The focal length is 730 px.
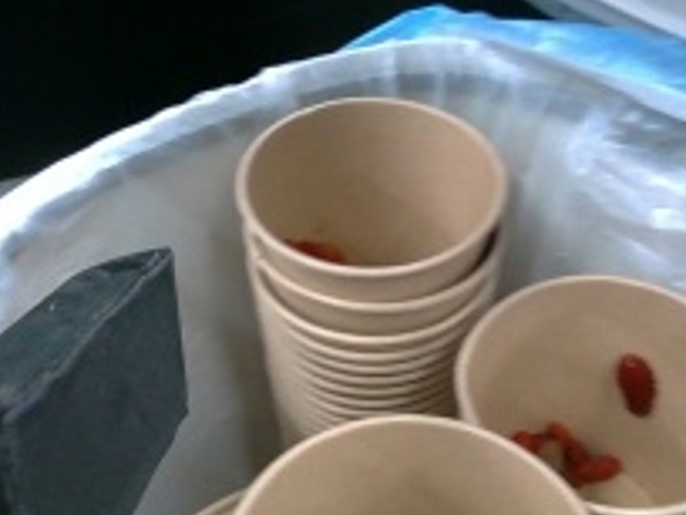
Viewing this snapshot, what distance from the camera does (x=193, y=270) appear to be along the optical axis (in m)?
0.243

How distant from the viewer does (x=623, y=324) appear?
20.6cm

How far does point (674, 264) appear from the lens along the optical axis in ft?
0.709

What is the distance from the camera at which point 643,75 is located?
19.9cm

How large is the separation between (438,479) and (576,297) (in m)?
0.070

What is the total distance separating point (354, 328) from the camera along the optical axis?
19.5cm

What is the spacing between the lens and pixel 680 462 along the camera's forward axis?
0.692ft

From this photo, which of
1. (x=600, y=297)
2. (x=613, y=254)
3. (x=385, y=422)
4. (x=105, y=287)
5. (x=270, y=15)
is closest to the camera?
(x=105, y=287)

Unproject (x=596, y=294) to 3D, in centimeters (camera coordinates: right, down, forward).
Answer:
(7.3, 1.1, 20.3)

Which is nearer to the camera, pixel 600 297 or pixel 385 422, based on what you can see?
pixel 385 422

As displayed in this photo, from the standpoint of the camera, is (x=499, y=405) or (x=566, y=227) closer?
(x=499, y=405)

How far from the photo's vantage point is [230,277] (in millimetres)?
252

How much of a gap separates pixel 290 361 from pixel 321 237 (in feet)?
0.140

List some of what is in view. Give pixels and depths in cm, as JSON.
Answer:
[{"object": "top cups", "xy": [617, 415], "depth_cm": 22.4}]

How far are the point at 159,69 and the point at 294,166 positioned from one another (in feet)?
2.324

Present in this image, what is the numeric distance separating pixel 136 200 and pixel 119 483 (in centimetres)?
14.4

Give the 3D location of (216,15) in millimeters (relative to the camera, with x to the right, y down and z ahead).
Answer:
(-142, -278, 849)

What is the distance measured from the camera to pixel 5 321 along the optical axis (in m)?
0.176
